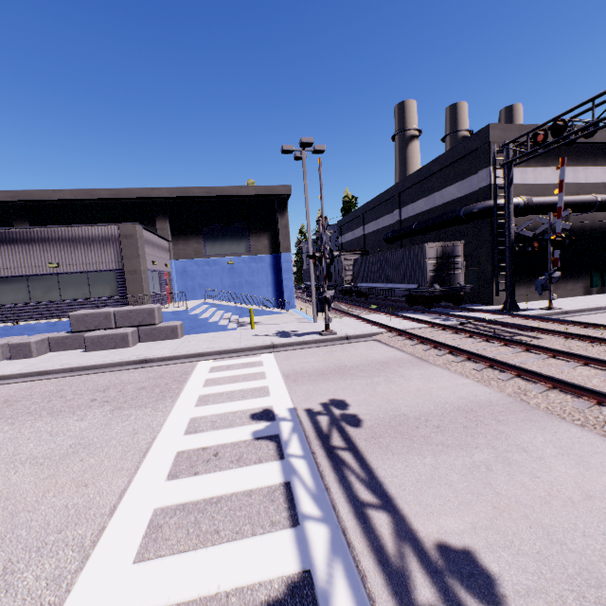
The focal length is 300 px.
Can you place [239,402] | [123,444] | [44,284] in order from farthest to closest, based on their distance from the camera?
[44,284]
[239,402]
[123,444]

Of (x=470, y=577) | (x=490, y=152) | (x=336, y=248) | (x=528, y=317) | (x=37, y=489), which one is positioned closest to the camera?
(x=470, y=577)

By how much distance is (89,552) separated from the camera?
11.5 ft

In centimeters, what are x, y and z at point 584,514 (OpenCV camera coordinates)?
(327, 246, 352)

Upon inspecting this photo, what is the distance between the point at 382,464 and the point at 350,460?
49 cm

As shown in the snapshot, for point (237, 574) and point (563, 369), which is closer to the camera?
point (237, 574)

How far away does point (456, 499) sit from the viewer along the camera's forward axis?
3.89 metres

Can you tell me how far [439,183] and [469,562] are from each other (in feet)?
81.9

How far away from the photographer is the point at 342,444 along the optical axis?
5.34 metres

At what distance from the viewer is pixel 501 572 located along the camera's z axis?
2.94m

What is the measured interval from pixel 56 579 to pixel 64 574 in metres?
0.07

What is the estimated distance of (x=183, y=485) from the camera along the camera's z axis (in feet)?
15.0

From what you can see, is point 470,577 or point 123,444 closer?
point 470,577

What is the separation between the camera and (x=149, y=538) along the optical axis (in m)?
3.65

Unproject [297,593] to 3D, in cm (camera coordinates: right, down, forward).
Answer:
(-5, 276, 288)

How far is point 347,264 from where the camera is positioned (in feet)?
104

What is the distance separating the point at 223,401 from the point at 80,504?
3.55 meters

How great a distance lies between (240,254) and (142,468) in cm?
2286

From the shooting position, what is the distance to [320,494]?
4156mm

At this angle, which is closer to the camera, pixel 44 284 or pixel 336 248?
pixel 44 284

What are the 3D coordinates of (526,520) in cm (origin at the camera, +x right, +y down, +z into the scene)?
(259, 251, 350)

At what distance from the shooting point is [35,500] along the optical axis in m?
4.48

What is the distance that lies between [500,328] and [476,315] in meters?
3.19
